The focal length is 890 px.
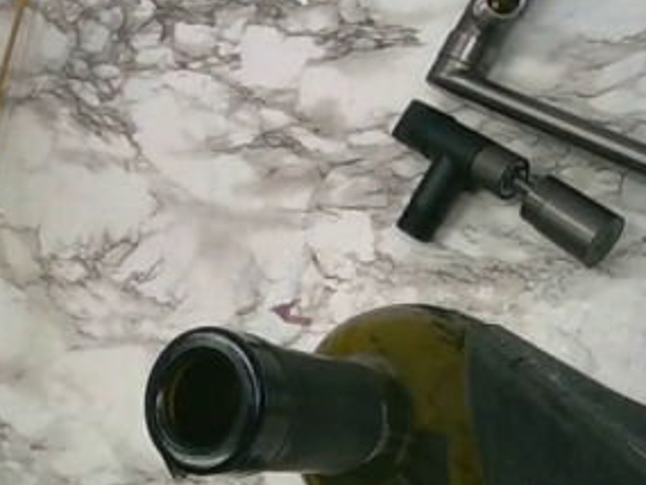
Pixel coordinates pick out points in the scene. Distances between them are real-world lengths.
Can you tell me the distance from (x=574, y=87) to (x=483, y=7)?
0.215 ft

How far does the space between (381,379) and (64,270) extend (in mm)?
421

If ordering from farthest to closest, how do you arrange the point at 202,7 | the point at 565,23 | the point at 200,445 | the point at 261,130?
the point at 202,7
the point at 261,130
the point at 565,23
the point at 200,445

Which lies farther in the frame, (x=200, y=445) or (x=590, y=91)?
(x=590, y=91)

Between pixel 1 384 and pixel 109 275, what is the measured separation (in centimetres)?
11.6

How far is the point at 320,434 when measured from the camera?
190 mm

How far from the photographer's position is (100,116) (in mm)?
616

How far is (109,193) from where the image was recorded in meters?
0.59

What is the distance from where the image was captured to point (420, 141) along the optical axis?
0.47m

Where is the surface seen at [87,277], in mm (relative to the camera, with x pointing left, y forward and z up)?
(159, 588, -24)

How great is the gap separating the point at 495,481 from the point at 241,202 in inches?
16.47

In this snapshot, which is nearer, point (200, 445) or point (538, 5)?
point (200, 445)

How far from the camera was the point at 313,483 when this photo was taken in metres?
0.26

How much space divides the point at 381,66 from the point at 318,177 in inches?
2.90

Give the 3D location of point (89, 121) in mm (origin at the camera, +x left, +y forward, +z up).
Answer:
(167, 621, 87)

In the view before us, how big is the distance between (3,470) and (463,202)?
1.160 feet

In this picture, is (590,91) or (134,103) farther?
(134,103)

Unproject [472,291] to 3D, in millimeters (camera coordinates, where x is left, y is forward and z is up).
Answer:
(-75, 463, -25)

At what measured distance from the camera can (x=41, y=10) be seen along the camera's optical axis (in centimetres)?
67.5

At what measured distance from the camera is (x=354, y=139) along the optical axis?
0.52m

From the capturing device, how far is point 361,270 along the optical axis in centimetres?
49.4

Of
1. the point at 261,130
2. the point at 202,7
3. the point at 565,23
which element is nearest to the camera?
the point at 565,23

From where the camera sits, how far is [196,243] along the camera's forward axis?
55.2 cm
